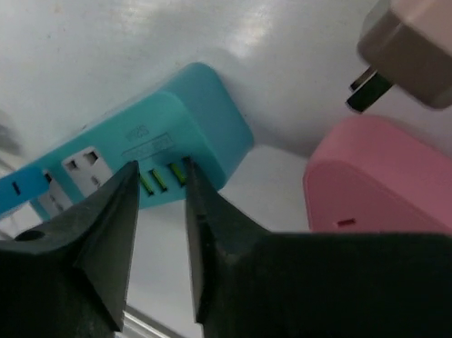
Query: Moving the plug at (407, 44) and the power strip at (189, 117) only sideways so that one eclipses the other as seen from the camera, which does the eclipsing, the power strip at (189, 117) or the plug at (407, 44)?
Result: the plug
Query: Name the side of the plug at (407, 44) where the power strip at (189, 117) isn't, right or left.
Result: right
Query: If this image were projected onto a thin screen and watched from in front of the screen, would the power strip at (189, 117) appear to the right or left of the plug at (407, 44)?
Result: left
